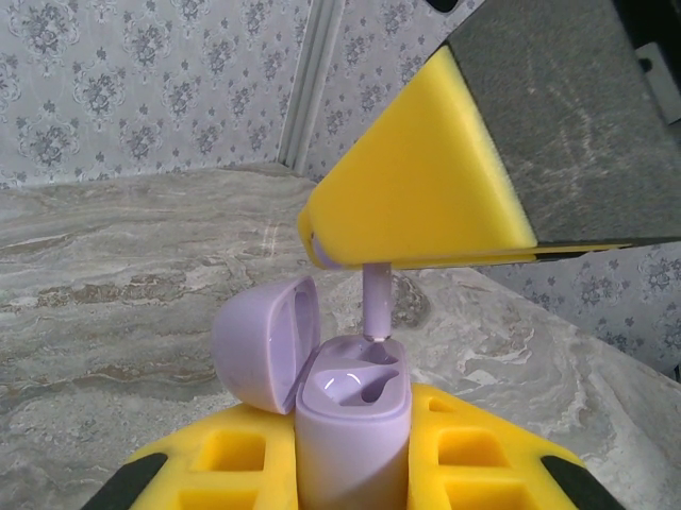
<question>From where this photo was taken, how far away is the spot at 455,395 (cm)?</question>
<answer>37.6 cm</answer>
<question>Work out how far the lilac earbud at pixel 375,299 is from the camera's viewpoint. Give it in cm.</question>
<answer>8.4 cm</answer>
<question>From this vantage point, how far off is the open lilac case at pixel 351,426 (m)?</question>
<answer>0.061 m</answer>
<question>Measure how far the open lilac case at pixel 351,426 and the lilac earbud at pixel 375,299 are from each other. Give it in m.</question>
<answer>0.028 m</answer>
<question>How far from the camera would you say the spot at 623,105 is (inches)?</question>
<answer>2.4 in</answer>
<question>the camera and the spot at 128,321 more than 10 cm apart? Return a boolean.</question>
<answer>true</answer>
